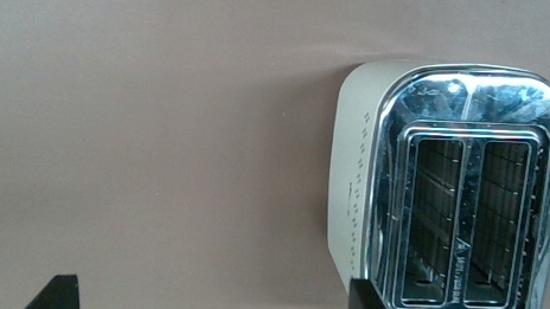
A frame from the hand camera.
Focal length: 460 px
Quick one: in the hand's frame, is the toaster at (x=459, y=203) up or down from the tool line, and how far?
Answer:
1.1 in down
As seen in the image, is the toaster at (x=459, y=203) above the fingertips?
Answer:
yes
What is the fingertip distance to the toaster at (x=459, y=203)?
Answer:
10.4 in
